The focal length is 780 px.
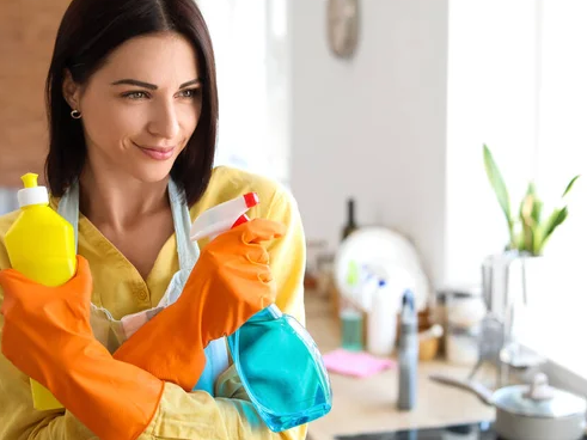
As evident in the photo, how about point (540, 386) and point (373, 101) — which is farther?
point (373, 101)

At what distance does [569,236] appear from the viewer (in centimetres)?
191

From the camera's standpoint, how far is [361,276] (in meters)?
2.15

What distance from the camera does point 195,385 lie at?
38.9 inches

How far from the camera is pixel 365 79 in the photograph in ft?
8.14

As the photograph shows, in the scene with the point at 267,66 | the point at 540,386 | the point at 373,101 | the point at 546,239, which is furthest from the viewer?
the point at 267,66

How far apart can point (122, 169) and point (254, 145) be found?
345cm

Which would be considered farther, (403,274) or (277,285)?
(403,274)

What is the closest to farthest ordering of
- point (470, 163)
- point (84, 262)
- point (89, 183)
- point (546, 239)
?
point (84, 262), point (89, 183), point (546, 239), point (470, 163)

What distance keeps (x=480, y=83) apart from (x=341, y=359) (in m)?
0.77

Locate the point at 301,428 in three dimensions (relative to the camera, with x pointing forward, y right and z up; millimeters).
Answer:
(1005, 11, -270)

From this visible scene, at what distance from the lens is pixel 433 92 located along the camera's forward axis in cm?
203

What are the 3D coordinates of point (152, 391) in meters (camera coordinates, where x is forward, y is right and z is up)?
(0.87, -0.16, -0.19)

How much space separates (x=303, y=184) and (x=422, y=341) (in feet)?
4.62

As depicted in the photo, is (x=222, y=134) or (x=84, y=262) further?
(x=222, y=134)

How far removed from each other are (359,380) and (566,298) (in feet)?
1.78

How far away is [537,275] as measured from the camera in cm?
166

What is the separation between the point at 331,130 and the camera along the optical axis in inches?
111

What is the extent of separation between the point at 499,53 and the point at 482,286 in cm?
60

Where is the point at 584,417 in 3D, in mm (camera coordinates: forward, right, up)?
(1392, 514, -351)

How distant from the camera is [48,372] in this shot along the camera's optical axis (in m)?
0.85

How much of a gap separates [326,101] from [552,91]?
106 centimetres

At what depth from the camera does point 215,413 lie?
925mm
